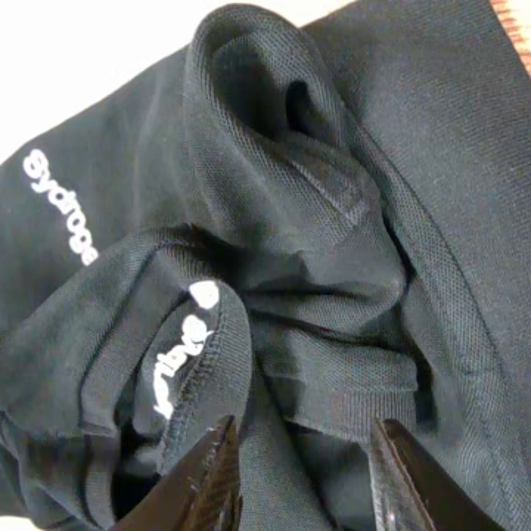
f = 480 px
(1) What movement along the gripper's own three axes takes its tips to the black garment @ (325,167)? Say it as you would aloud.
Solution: zero centimetres right, then four centimetres up, then five centimetres forward
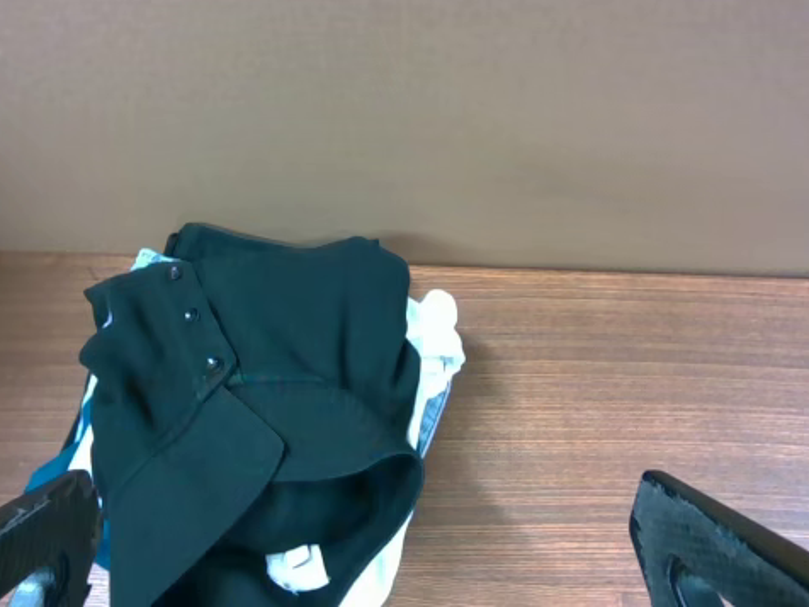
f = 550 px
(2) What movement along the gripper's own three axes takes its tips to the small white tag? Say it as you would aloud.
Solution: four centimetres left, then nineteen centimetres down, then thirteen centimetres forward
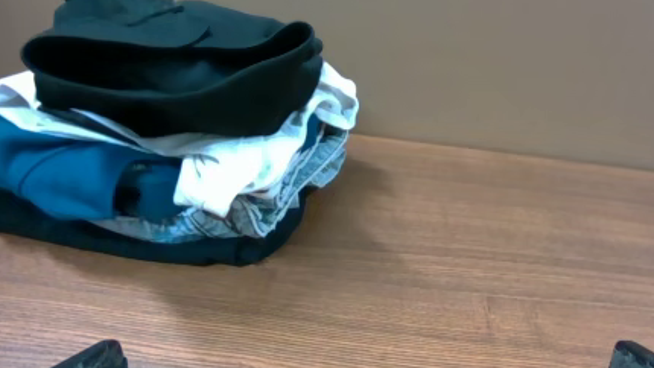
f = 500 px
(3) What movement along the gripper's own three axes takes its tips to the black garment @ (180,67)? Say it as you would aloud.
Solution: twelve centimetres left, then zero centimetres up, then twenty-five centimetres forward
